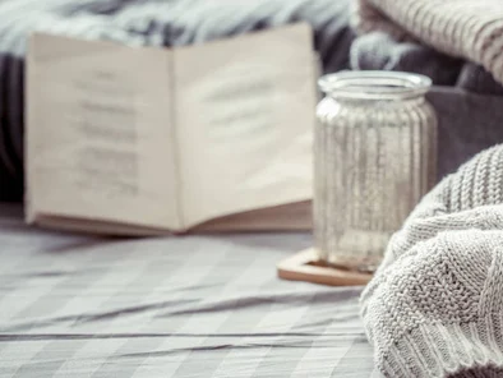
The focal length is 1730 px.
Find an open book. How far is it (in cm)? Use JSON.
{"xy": [171, 134], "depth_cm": 147.7}
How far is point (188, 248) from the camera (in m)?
1.404
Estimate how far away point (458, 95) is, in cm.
138.7
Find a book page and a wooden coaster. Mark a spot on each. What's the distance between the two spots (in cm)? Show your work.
Book page: pixel (245, 121), depth ≈ 148.4 cm
Wooden coaster: pixel (318, 271), depth ≈ 131.9 cm
Difference across the image ≈ 13.8 cm
Depth difference = 148.4 − 131.9 = 16.5 cm
Total distance = √(difference across the image² + depth difference²) = √(13.8² + 16.5²) = 21.5 cm
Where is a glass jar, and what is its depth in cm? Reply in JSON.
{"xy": [370, 161], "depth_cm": 132.6}
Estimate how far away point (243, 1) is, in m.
1.596
